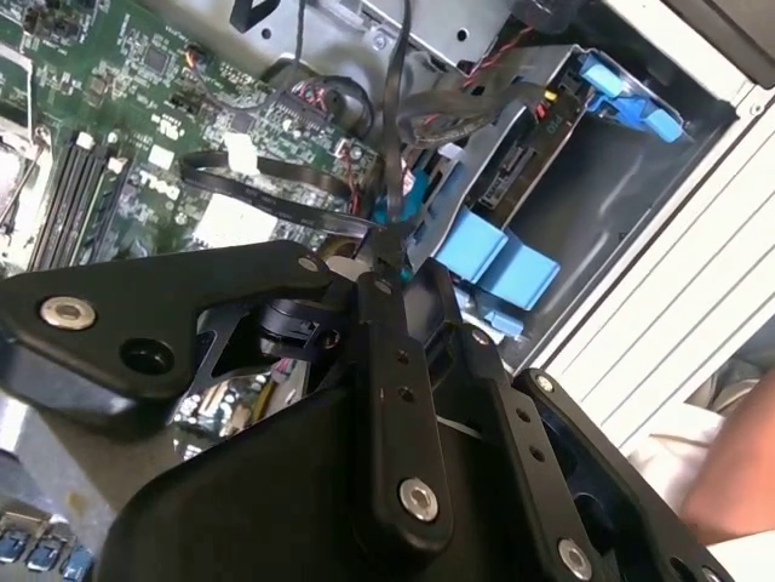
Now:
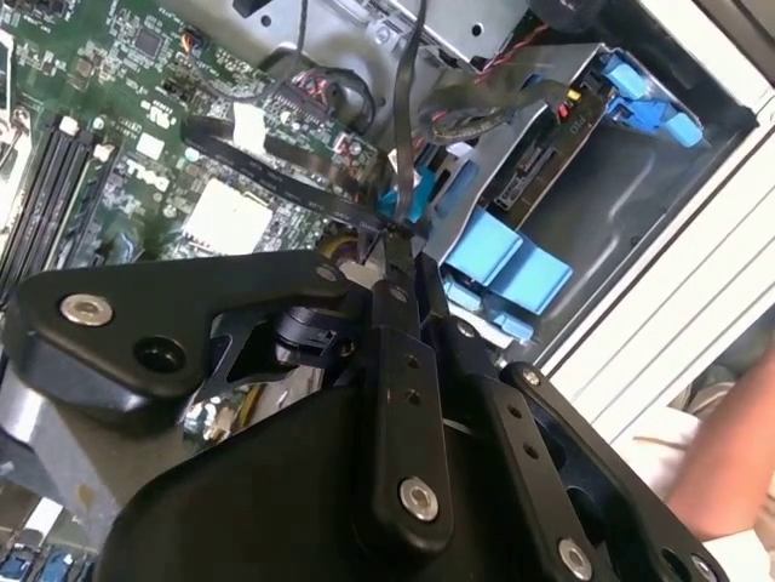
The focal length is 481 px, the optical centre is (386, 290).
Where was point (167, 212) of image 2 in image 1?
[179, 220]
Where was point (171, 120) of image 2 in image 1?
[180, 132]
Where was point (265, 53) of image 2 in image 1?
[267, 65]
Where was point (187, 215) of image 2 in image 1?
[197, 221]
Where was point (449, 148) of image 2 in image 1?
[441, 150]
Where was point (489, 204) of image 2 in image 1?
[475, 203]
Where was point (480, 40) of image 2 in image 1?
[466, 45]
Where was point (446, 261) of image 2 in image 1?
[434, 258]
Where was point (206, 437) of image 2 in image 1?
[221, 434]
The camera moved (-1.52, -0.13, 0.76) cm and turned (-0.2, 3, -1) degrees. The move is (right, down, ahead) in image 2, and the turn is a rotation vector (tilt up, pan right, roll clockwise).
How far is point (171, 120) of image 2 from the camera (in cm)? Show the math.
Same point in image 1: (180, 132)
Lens distortion: small
Corrected for the turn = (180, 132) rotated by (0.2, -3, 1) degrees = (152, 122)
Shift in x = 152 - 171 = -19 px
Pixels from centre = 152 - 386 = -234 px
Depth = (focal length * move right - pixels from centre * move ahead) / shift = (481 * (-1.52) - (-234) * 0.76) / (-19) = (-731.12 - (-177.84)) / (-19) = -553.28 / (-19) = 29.1 cm
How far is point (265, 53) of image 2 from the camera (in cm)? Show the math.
Same point in image 1: (267, 65)
Lens distortion: small
Corrected for the turn = (267, 65) rotated by (0.2, -3, 1) degrees = (244, 57)
Shift in x = 244 - 265 = -21 px
Pixels from centre = 244 - 386 = -142 px
Depth = (focal length * move right - pixels from centre * move ahead) / shift = (481 * (-1.52) - (-142) * 0.76) / (-21) = (-731.12 - (-107.92)) / (-21) = -623.2 / (-21) = 29.7 cm
